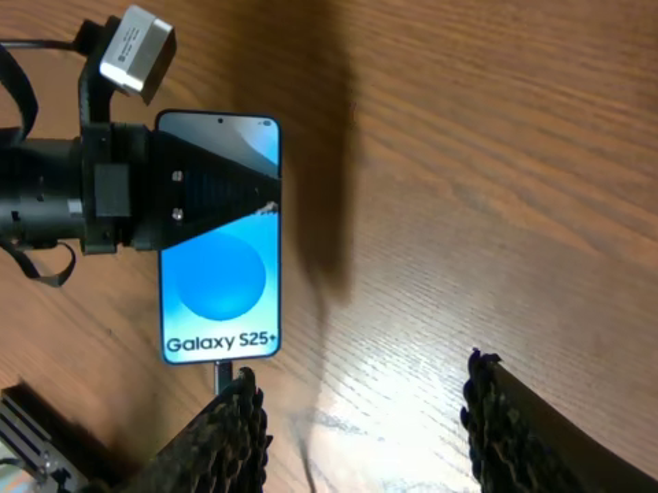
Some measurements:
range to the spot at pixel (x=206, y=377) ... 418 mm.
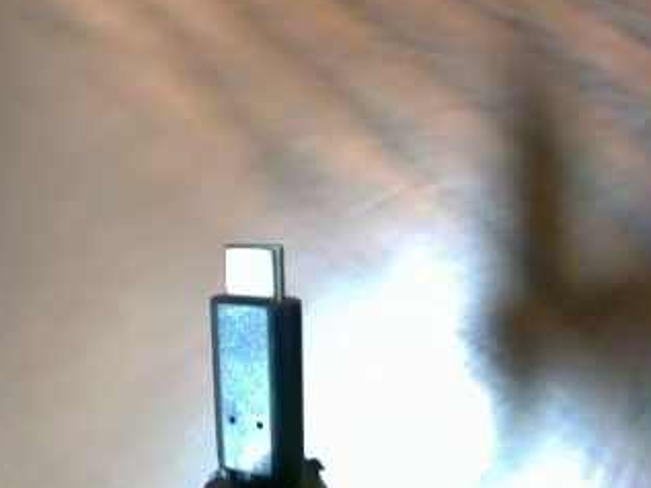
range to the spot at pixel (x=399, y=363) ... 116 mm.
